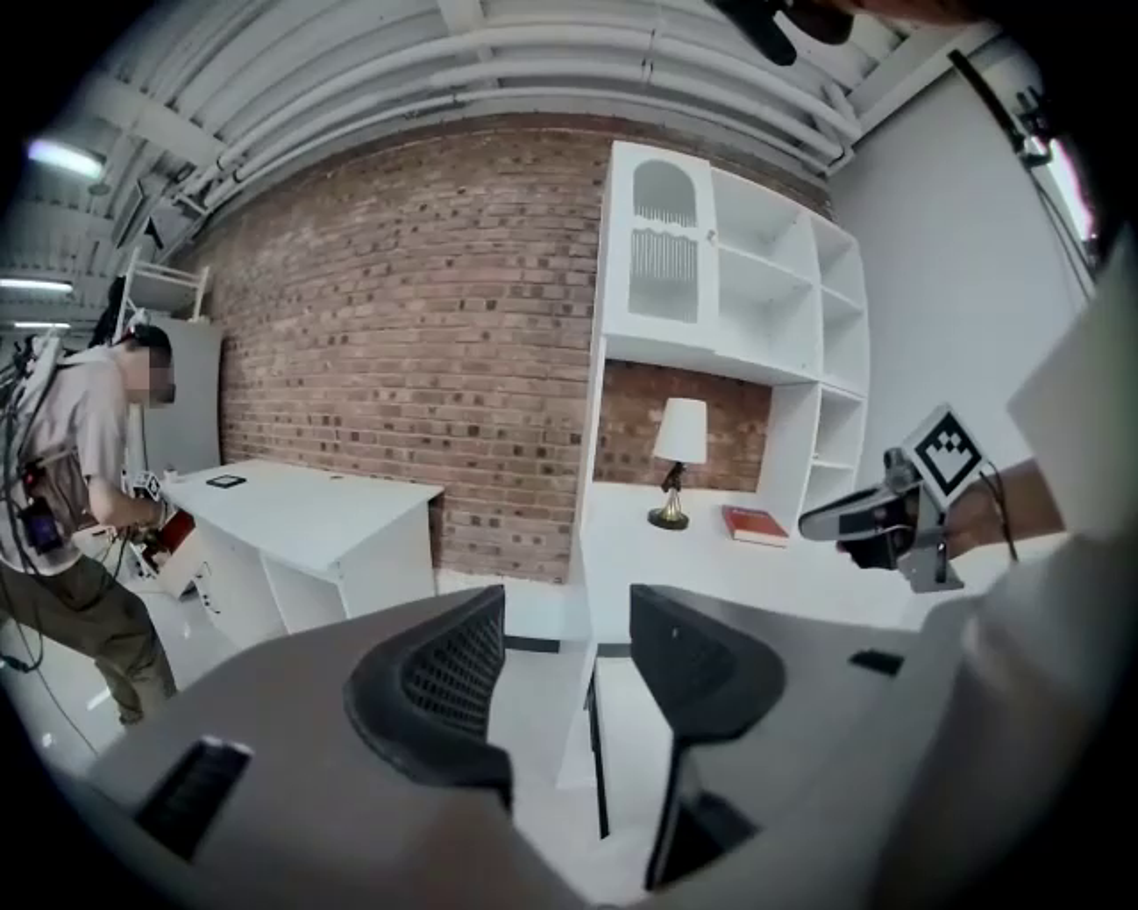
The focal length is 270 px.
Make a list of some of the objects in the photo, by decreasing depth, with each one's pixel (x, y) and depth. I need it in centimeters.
- white shelf cabinet: [767, 311]; 83.2 cm
- red book: [745, 525]; 72.1 cm
- table lamp: [681, 432]; 70.7 cm
- white desk: [619, 548]; 62.9 cm
- white shelf cabinet: [660, 271]; 58.6 cm

